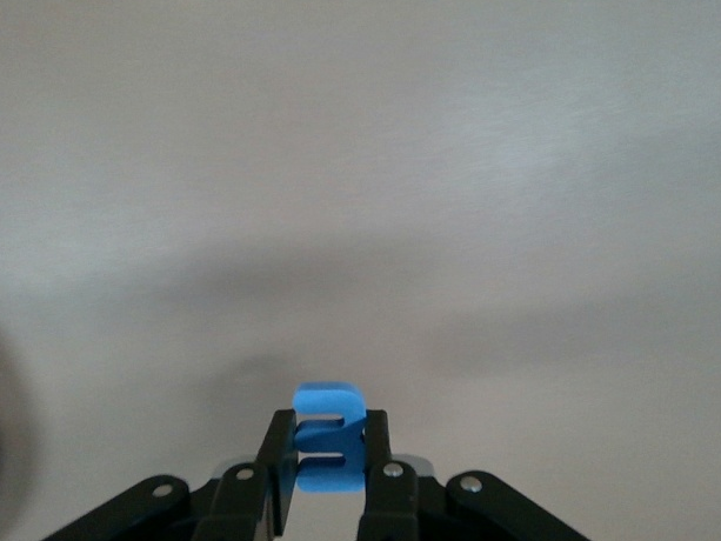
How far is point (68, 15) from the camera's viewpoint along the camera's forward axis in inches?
9.16

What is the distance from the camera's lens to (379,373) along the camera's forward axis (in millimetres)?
250

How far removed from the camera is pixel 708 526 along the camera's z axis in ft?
0.83

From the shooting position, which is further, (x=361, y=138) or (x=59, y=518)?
(x=59, y=518)

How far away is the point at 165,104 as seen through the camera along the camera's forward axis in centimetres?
23.6

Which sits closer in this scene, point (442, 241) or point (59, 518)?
point (442, 241)

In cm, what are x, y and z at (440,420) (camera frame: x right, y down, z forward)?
(4.4, 8.3, 25.2)

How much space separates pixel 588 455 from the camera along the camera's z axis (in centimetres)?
25.0

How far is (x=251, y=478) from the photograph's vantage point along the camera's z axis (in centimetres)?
11.5

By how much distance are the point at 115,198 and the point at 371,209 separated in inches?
5.44

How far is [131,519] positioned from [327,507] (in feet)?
0.61

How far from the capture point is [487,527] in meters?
0.10

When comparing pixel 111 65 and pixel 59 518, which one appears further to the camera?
pixel 59 518

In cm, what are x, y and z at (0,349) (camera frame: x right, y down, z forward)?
(-20.7, 4.6, 25.9)

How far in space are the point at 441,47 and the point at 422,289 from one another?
0.12 meters

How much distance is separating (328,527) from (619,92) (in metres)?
0.28

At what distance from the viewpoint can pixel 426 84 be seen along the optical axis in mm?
229

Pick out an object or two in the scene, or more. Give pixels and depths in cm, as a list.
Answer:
- periwinkle-blue chunky E-shaped letter (328, 435): 14.5 cm
